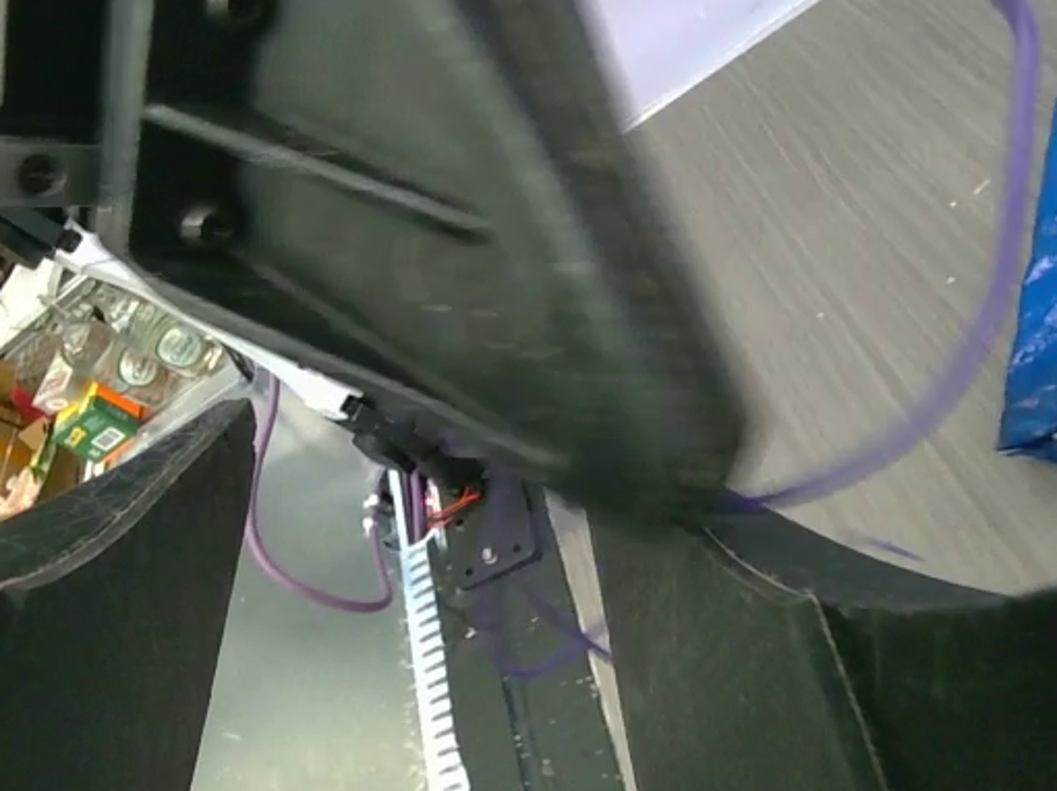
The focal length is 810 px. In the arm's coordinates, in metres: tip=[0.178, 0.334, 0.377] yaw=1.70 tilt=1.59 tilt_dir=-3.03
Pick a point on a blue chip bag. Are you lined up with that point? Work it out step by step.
Blue chip bag: at (1045, 411)
Spot straight below the gripper: (414, 426)
Error right in the image: about 0.128 m
Error up in the image: about 0.135 m
Image right, in the arm's axes = (cos(yaw), sin(yaw)) = (cos(1.70), sin(1.70)) = (-0.129, 0.992)
Image up, in the arm's axes = (-sin(yaw), cos(yaw)) = (-0.992, -0.129)
Move = error right * image right + error up * image up = 0.128 * (-0.129, 0.992) + 0.135 * (-0.992, -0.129) = (-0.150, 0.110) m
Goal = tip + move = (0.178, 0.334) + (-0.150, 0.110) = (0.028, 0.444) m
Distance to move = sqrt((-0.150)^2 + 0.110^2) = 0.186 m
Lined up (within 0.02 m)? 0.186 >= 0.02, so no
